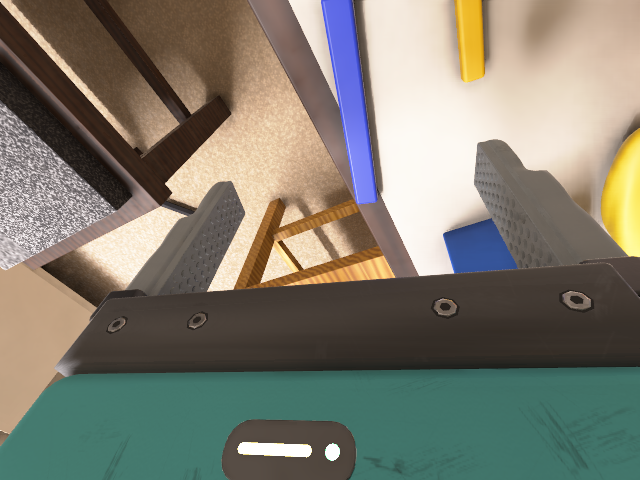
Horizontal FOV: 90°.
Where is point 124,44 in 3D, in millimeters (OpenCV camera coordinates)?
(-446, -446, 728)

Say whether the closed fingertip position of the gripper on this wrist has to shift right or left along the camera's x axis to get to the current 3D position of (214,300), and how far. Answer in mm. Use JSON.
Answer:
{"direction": "left", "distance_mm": 37}

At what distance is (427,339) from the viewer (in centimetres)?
5.4

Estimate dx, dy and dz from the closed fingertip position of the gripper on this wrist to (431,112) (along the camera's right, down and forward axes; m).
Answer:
(0.047, -0.042, 0.023)

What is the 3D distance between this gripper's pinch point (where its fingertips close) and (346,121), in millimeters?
44

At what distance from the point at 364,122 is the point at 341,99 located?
1.7 cm

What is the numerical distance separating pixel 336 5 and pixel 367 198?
10.1 centimetres

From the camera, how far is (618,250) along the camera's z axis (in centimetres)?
7.5

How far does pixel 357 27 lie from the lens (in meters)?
0.152

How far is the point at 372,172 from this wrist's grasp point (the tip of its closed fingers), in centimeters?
4.7

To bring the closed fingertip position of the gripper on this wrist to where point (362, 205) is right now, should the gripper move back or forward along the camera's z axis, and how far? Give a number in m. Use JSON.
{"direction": "forward", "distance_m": 0.066}

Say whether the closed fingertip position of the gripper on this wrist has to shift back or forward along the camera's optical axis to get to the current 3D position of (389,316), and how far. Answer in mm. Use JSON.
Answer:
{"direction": "back", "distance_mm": 91}

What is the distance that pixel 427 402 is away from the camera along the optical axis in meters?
0.045

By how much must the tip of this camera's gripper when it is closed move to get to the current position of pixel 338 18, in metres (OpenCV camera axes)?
(-0.005, -0.073, -0.006)

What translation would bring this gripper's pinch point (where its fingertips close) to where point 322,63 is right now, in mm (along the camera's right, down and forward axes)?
(-12, -63, 14)

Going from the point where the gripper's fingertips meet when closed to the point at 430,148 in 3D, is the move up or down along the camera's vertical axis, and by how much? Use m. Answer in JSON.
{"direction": "up", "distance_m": 0.026}

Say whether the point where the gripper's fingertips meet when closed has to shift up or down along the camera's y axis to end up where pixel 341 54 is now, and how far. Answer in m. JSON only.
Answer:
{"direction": "up", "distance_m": 0.062}

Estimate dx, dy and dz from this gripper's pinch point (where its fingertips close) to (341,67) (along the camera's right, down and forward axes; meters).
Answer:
(-0.002, -0.057, 0.007)

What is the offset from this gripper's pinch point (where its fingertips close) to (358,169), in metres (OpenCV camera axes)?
(0.010, -0.015, 0.040)
